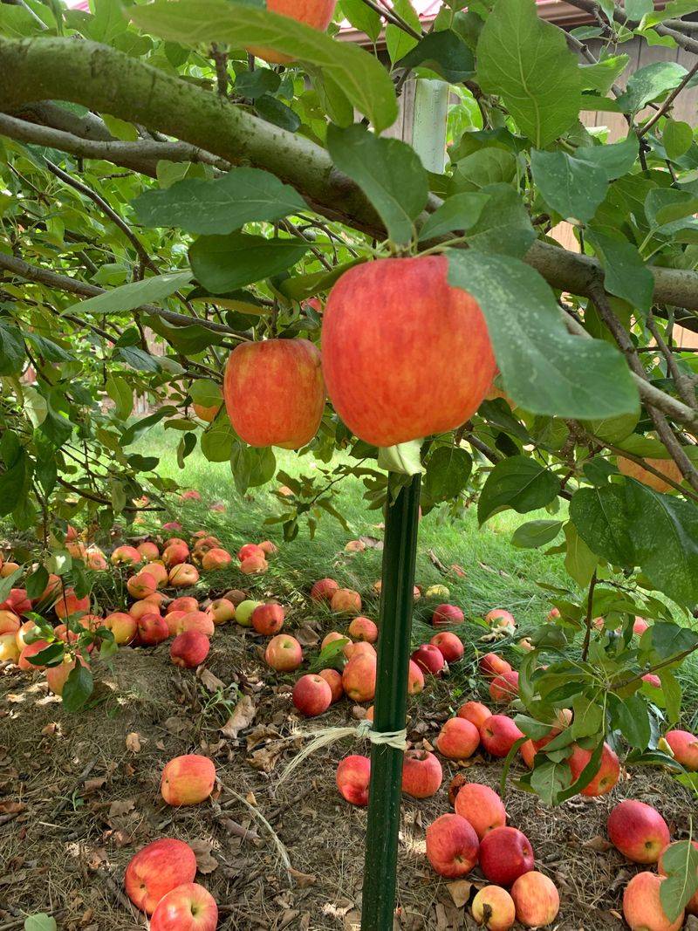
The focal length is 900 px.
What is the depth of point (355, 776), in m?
0.991
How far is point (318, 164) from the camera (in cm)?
38.4
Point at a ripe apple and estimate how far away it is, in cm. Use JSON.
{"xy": [396, 358], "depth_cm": 36.1}
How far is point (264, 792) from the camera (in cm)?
103.2
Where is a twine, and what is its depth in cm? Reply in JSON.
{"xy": [343, 735], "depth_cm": 75.4}
